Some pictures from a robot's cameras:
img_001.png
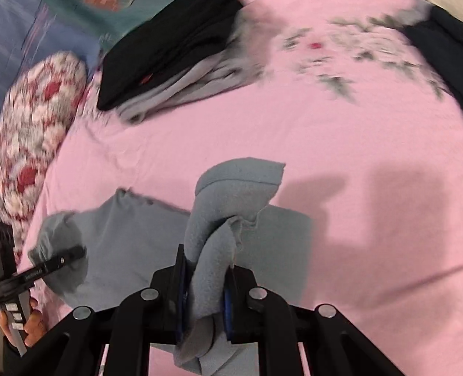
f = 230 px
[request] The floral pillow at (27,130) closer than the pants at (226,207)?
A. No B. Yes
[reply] A.
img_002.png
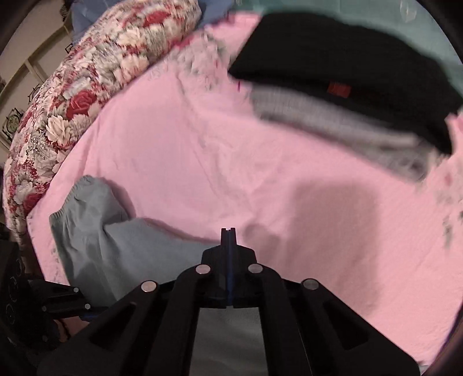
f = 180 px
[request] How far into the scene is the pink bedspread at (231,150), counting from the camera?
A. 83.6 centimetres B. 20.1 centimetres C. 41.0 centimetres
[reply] B.
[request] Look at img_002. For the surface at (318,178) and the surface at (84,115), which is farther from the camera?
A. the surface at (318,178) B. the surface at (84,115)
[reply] B.
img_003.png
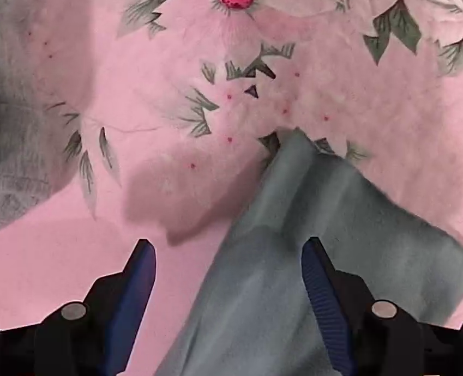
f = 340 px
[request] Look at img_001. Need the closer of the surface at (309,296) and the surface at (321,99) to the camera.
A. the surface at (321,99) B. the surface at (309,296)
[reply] B.
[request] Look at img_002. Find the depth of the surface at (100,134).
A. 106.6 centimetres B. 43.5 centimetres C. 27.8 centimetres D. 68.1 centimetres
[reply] C.
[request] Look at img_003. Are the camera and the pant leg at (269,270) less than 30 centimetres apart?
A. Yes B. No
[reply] A.
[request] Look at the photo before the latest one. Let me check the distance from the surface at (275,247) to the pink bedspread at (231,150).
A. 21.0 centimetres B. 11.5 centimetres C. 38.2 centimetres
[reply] B.
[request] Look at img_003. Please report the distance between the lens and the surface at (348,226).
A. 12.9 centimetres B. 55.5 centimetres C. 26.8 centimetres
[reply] A.
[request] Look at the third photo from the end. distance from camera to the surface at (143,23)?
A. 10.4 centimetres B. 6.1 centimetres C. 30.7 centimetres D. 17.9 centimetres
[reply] C.
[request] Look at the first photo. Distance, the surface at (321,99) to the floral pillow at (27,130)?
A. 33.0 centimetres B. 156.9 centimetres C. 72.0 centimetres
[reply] C.
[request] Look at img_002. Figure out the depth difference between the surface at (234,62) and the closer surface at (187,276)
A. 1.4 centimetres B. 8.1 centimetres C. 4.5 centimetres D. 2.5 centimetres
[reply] B.
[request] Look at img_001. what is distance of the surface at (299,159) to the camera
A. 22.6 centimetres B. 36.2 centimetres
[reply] A.
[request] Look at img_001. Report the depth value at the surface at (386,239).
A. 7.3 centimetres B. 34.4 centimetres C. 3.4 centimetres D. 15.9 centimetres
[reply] D.
